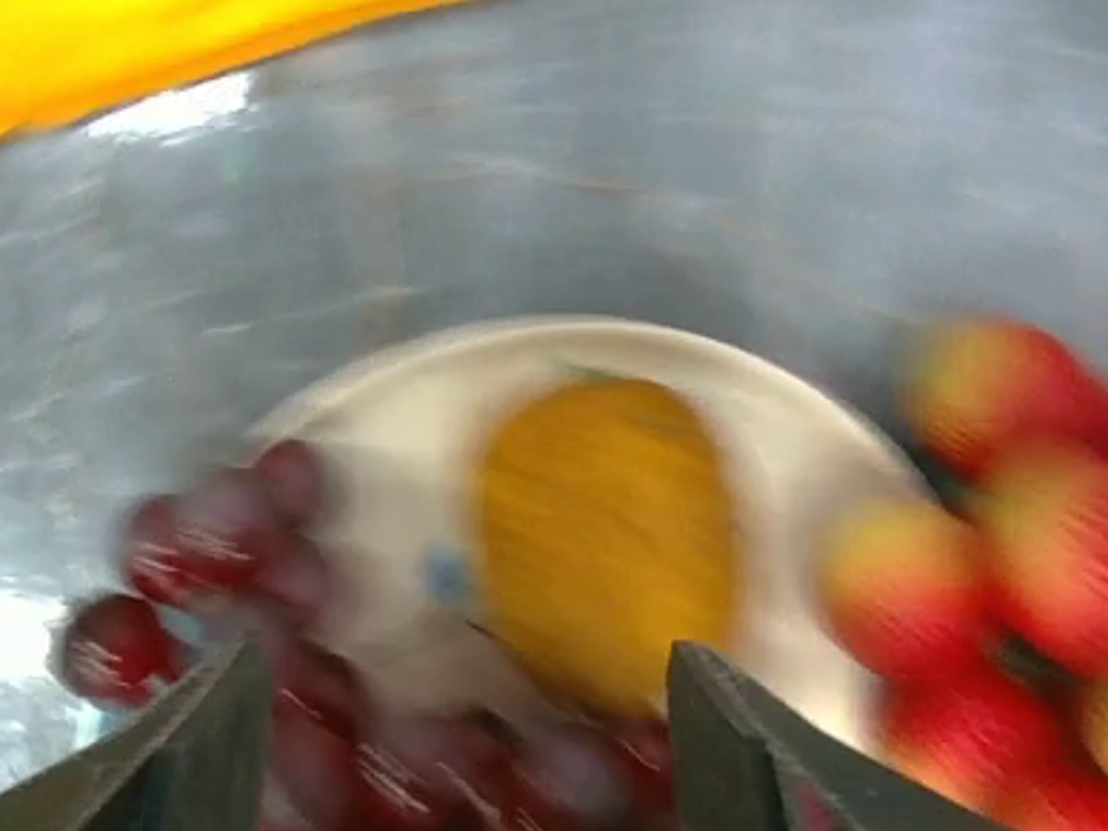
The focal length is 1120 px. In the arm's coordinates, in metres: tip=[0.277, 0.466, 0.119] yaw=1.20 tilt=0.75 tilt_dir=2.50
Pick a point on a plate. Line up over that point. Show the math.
Plate: pixel (404, 415)
Going straight down, the gripper lands at: (365, 555)
Offset right in the picture ≈ 0.008 m
Offset up in the picture ≈ 0.029 m
Picture right, in the arm's axes = (cos(yaw), sin(yaw)) = (cos(1.20), sin(1.20)) = (0.362, 0.932)
Picture up, in the arm's axes = (-sin(yaw), cos(yaw)) = (-0.932, 0.362)
Move = offset right × picture right + offset up × picture up = 0.008 × (0.362, 0.932) + 0.029 × (-0.932, 0.362) = (-0.024, 0.018) m
New position = tip + move = (0.277, 0.466) + (-0.024, 0.018) = (0.253, 0.484) m
Distance to move = √((-0.024)² + 0.018²) = 0.030 m
Already lined up (within 0.02 m)? 0.030 ≥ 0.02, so no
